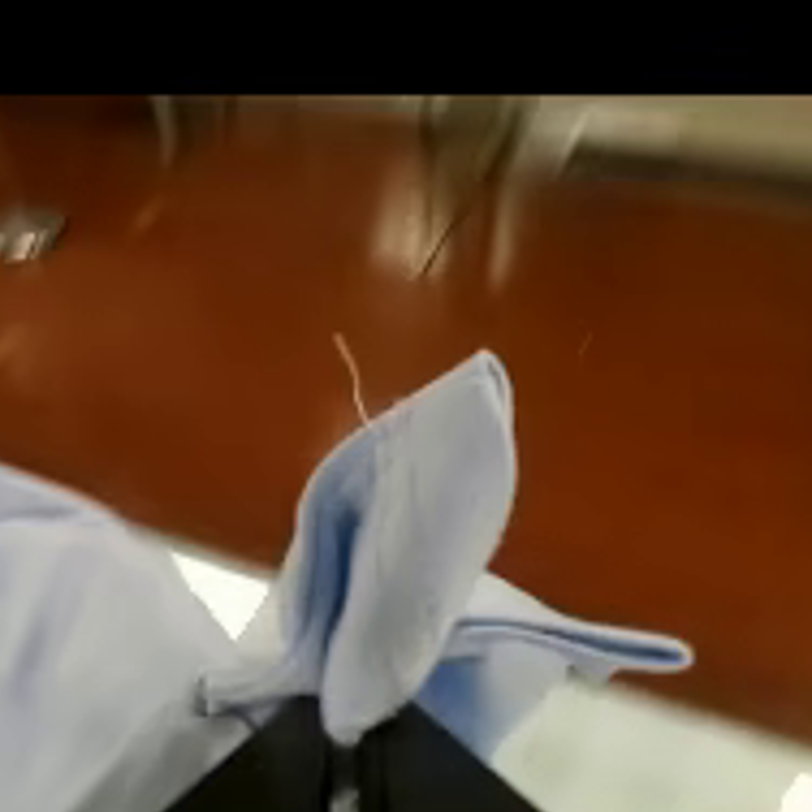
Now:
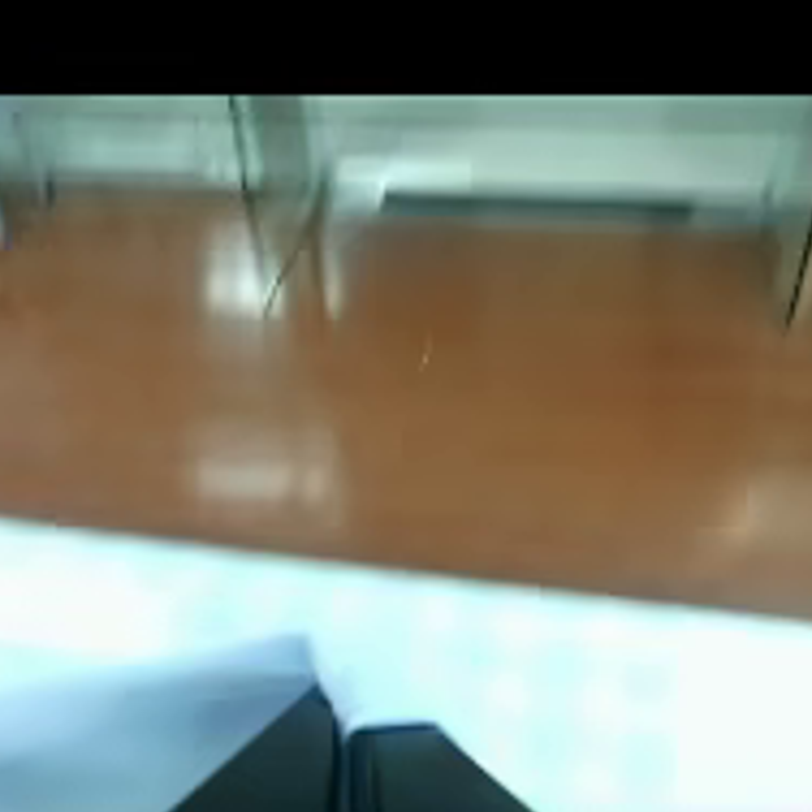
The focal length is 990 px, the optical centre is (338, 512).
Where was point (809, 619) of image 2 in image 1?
out of view
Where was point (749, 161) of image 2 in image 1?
out of view
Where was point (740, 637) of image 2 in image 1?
out of view
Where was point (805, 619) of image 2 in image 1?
out of view
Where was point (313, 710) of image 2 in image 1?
on the gripper
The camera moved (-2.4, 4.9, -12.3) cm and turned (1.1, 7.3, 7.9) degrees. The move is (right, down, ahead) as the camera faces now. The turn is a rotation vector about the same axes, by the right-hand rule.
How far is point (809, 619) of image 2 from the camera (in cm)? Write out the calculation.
Same point in image 1: out of view, so can't triangulate
Estimated depth ≈ 87.3 cm
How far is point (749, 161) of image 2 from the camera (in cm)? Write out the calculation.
Same point in image 1: out of view, so can't triangulate
Estimated depth ≈ 139.9 cm
